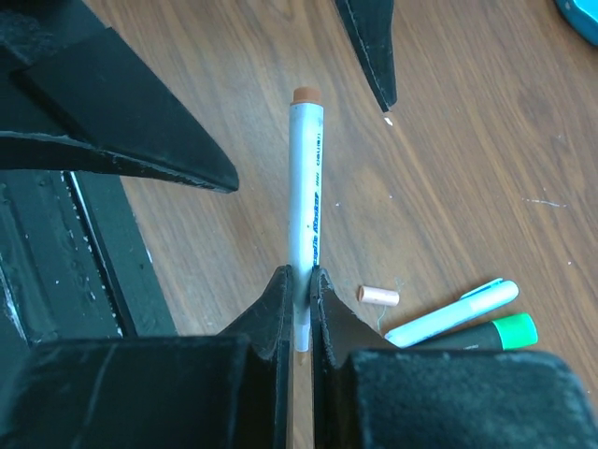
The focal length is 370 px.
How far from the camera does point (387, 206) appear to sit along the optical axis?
0.313 meters

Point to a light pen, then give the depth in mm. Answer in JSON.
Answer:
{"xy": [453, 313], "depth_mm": 291}

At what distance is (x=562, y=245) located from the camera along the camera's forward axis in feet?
1.083

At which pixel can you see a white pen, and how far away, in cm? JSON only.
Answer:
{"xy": [306, 187], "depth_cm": 14.0}

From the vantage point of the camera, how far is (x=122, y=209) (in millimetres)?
287

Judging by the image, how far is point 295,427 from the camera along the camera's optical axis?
0.933 ft

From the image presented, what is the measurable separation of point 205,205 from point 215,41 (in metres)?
0.141

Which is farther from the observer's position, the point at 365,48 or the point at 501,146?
the point at 501,146

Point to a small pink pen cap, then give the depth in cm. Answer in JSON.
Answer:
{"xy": [378, 296], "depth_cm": 29.4}

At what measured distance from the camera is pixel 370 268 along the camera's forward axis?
1.002ft

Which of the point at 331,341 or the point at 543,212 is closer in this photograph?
the point at 331,341

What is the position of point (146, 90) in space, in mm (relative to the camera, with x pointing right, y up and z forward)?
(-51, 45, 117)

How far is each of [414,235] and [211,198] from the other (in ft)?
0.563

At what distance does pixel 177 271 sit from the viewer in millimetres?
286

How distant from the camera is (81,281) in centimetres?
27.5

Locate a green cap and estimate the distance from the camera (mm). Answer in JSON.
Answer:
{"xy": [518, 331], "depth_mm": 297}

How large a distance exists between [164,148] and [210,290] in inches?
7.59

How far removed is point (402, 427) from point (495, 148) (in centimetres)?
35.6

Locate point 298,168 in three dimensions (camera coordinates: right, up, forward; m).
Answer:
(-0.003, 0.023, 0.140)

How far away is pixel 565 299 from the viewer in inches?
12.78

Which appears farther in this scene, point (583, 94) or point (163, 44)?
point (583, 94)
